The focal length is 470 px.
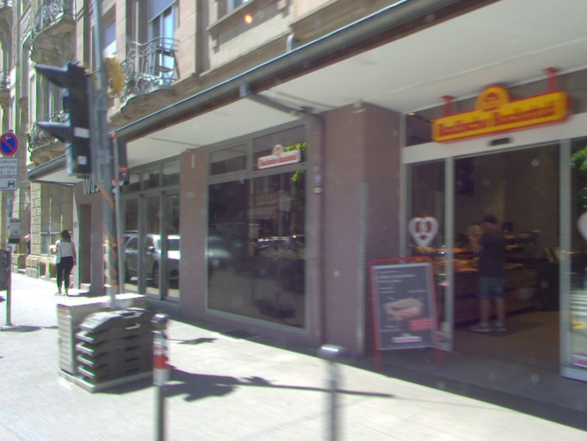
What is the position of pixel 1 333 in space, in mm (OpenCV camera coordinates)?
(-4448, 1689, 7917)

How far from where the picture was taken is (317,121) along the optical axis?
6.22 meters

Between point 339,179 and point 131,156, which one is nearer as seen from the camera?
point 339,179

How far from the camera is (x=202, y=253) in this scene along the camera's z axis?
872 centimetres

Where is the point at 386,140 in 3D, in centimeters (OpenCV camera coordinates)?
(125, -102, 616)

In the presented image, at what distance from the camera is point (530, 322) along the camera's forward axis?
704 centimetres

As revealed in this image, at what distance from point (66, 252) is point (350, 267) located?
400 inches

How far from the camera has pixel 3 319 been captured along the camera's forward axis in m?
9.33

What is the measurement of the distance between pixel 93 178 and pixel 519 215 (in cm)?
714

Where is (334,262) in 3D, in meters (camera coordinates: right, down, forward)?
(0.52, 0.50, 5.84)

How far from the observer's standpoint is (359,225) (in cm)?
583

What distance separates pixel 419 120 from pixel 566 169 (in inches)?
367

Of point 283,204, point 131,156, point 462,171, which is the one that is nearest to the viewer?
point 283,204

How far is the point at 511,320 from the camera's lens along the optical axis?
7.09 m

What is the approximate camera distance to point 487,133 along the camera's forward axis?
4816 mm

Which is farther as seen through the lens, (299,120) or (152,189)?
(152,189)

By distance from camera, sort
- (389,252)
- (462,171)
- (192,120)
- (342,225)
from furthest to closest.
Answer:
(462,171)
(192,120)
(389,252)
(342,225)

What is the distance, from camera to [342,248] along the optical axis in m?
5.75

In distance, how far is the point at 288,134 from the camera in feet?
24.7

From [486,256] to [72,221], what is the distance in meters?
14.5

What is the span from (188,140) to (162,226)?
9.01 feet

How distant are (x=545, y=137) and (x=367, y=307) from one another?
255 cm

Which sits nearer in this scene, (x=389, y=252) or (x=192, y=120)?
(x=389, y=252)
